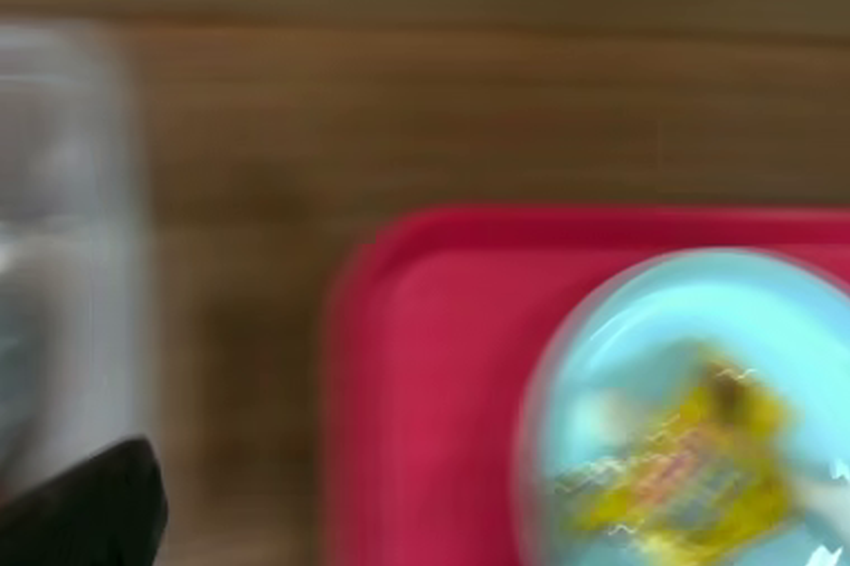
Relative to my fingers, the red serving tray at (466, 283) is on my left.
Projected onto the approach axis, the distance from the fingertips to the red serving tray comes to 18.4 centimetres.
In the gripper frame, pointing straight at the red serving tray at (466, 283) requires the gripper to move down.
